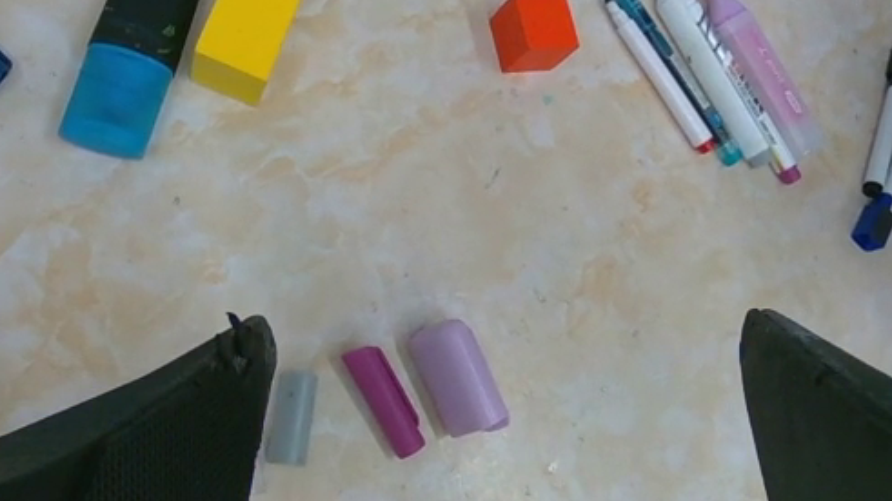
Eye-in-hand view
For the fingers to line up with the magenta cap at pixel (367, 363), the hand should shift 2.0 inches to the left.
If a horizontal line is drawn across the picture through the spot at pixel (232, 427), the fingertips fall above it.
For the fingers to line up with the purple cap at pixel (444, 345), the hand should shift 1.0 inches to the left.
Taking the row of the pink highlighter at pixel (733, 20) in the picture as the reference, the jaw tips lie below it.
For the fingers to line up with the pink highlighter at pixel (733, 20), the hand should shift 4.3 inches to the right.
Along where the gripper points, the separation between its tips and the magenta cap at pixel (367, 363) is 2.3 inches.
